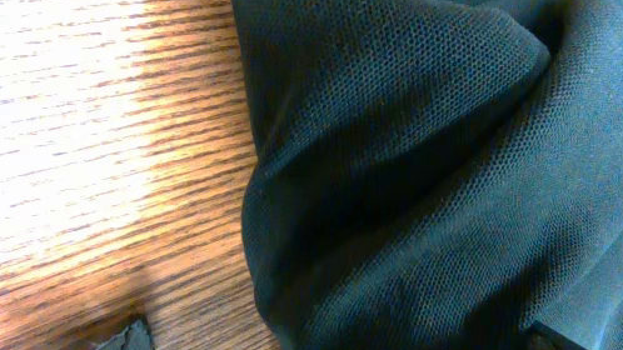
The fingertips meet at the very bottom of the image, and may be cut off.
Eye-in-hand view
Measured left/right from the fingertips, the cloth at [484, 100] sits 29 mm to the right.
